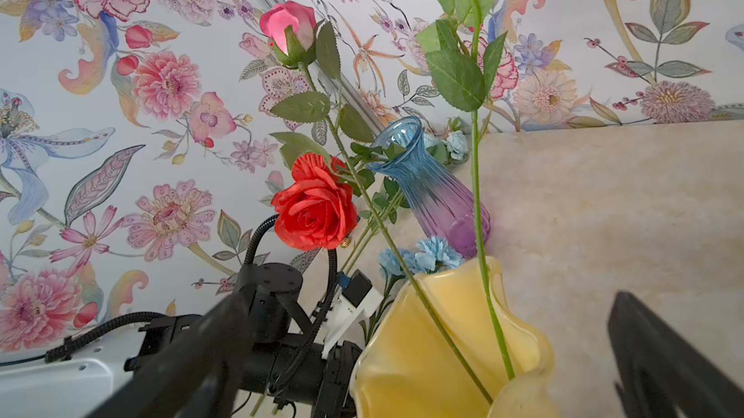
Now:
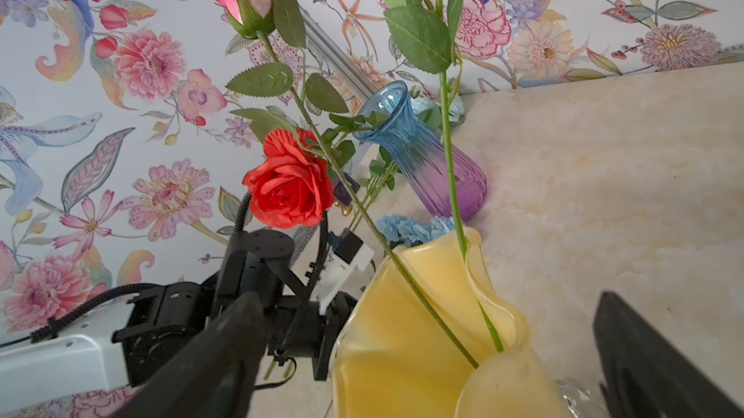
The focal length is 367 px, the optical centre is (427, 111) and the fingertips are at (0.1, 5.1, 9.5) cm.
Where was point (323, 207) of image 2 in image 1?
[346, 231]
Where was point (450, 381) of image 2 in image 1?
[462, 413]
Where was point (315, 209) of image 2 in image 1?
[338, 233]
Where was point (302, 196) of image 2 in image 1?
[327, 219]
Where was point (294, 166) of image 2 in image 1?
[323, 189]
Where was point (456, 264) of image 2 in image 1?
[476, 292]
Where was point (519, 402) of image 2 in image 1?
out of view
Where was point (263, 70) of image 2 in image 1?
[303, 97]
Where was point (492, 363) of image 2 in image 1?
[515, 385]
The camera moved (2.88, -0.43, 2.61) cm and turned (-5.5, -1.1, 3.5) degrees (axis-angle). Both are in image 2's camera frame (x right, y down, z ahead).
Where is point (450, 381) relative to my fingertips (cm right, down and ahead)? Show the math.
Same point in image 1: (462, 413)
Lens distortion: small
Without the rotation = (462, 413) rotated by (5.5, 1.1, -3.5) degrees = (483, 356)
Shift in x = 483 - 450 = 33 px
Pixels from centre = 483 - 427 = 56 px
Depth = (focal length * move right - pixels from centre * move ahead) / shift = (367 * 2.88 - 56 * 2.61) / 33 = (1056.96 - 146.16) / 33 = 910.8 / 33 = 27.6 cm
Right of the camera: about 1.8 cm
Down from the camera: about 19.0 cm
From the fingertips = (right, down, depth) - fingertips = (1.8, 19.0, 27.6) - (0.1, 5.1, 9.5) = (1.7, 13.9, 18.1) cm
Between the fingers? no
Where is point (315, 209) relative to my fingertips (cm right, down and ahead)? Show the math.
Same point in image 1: (338, 233)
Lens distortion: small
Without the rotation = (338, 233) rotated by (5.5, 1.1, -3.5) degrees = (354, 199)
Shift in x = 354 - 315 = 39 px
Pixels from centre = 354 - 427 = -73 px
Depth = (focal length * move right - pixels from centre * move ahead) / shift = (367 * 2.88 - (-73) * 2.61) / 39 = (1056.96 - (-190.53)) / 39 = 1247.49 / 39 = 32.0 cm
Right of the camera: about -9.8 cm
Down from the camera: about 8.0 cm
From the fingertips = (right, down, depth) - fingertips = (-9.8, 8.0, 32.0) - (0.1, 5.1, 9.5) = (-9.9, 2.9, 22.5) cm
Between the fingers? no
